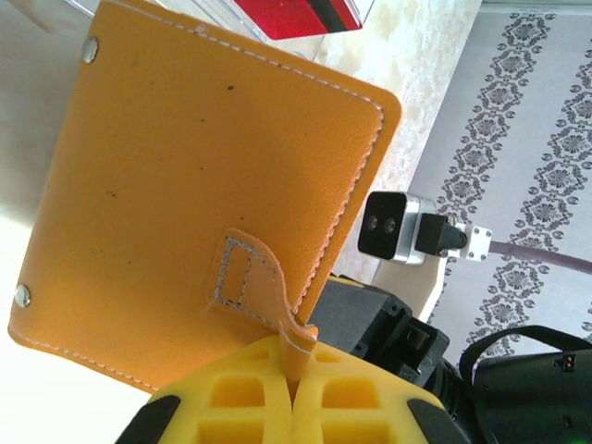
Relative to the camera, the card holder near (213, 185) sits at a depth of 8.8 centimeters.
Relative to the camera, the surface at (336, 393) sits at a depth of 7.2 centimeters.
Relative to the camera, the surface at (24, 269) sits at a depth of 10.2 centimeters.
Relative to the camera, the surface at (534, 428) sits at a depth of 17.9 centimeters.
Relative to the camera, the surface at (326, 376) sits at a depth of 7.1 centimeters.
Relative to the camera, the surface at (255, 131) sits at a depth of 8.4 centimeters.
Looking through the camera, the surface at (245, 314) is about 9.4 centimeters away.
The camera is separated from the surface at (97, 344) by 10.1 centimeters.
